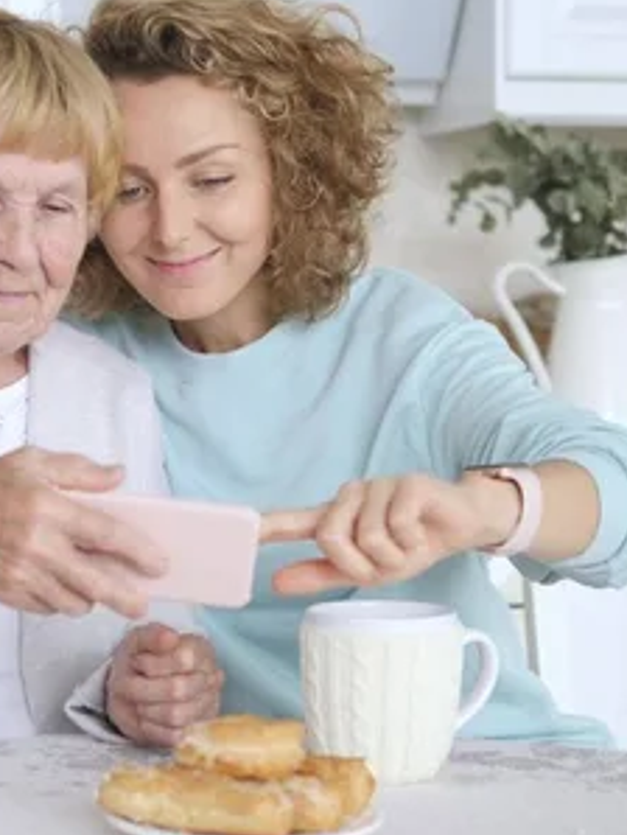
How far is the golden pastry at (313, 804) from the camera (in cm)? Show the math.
Opposite edges: (280, 783), (346, 824)
Physical size ~ 4.4 cm
Size in the image = sqrt((346 - 280)**2 + (824 - 783)**2) = 78 px
Focal length ~ 2050 px
Distance = focal length * physical size / size in the image = 2050 * 4.4 / 78 = 115.6 cm
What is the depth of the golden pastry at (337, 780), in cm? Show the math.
Opposite edges: (310, 755), (365, 813)
Physical size ~ 4.6 cm
Size in the image = sqrt((365 - 310)**2 + (813 - 755)**2) = 80 px
Distance = focal length * physical size / size in the image = 2050 * 4.6 / 80 = 117.9 cm
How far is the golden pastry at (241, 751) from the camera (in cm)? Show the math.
Opposite edges: (179, 740), (308, 754)
Physical size ~ 7.6 cm
Size in the image = sqrt((308 - 179)**2 + (754 - 740)**2) = 130 px
Distance = focal length * physical size / size in the image = 2050 * 7.6 / 130 = 119.8 cm
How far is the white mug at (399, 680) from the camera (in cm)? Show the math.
Opposite edges: (300, 675), (498, 675)
Physical size ~ 12.5 cm
Size in the image = 498 - 300 = 198 px
Distance = focal length * physical size / size in the image = 2050 * 12.5 / 198 = 129.4 cm
